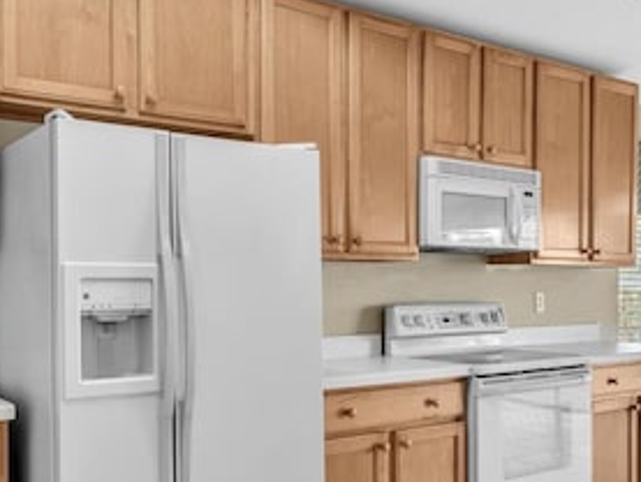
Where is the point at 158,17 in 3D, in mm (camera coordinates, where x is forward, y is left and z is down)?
(2920, 545, -759)

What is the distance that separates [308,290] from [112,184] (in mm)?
695

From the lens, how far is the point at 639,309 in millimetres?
5073

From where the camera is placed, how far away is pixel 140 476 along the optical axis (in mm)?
2307

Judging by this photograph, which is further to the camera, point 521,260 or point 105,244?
point 521,260

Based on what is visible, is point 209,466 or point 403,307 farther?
point 403,307

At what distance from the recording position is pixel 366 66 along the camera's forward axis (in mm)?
3428

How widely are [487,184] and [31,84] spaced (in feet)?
6.45

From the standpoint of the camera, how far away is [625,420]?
3.91 m

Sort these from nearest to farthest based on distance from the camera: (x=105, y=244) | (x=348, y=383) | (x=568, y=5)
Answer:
(x=105, y=244) → (x=348, y=383) → (x=568, y=5)

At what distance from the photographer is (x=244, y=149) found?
8.34 feet

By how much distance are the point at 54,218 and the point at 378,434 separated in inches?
55.7

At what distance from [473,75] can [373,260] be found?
102 cm

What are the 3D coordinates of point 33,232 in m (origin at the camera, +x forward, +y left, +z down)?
(2.40, 0.81, -0.02)

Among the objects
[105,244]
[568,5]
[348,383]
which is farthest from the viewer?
[568,5]

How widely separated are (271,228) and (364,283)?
4.10ft

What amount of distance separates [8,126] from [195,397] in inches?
49.1

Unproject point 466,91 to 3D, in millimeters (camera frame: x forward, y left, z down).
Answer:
(3735, -677, -679)

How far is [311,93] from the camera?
10.7 ft

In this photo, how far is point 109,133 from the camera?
7.65ft

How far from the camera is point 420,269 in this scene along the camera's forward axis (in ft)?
12.9

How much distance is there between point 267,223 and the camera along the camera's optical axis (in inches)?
101

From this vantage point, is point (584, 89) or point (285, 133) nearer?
point (285, 133)
